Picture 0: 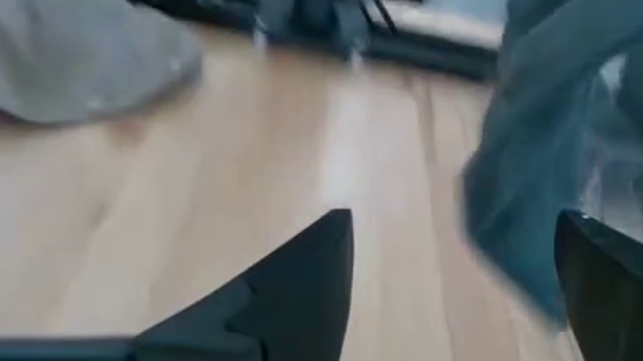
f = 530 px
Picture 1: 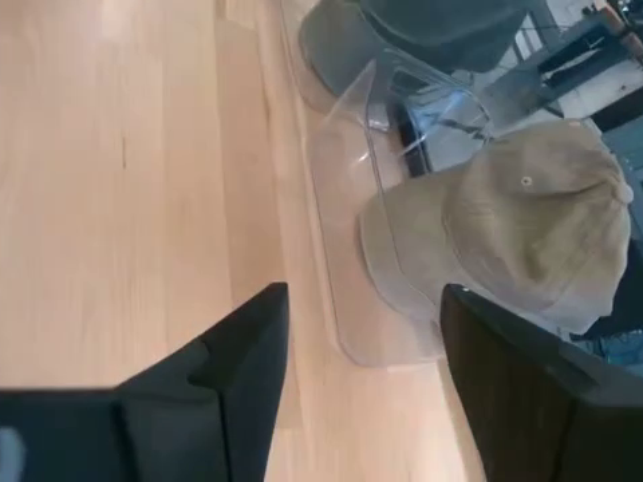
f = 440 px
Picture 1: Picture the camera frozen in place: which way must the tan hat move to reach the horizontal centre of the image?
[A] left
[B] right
A
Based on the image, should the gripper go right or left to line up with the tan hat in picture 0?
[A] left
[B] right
A
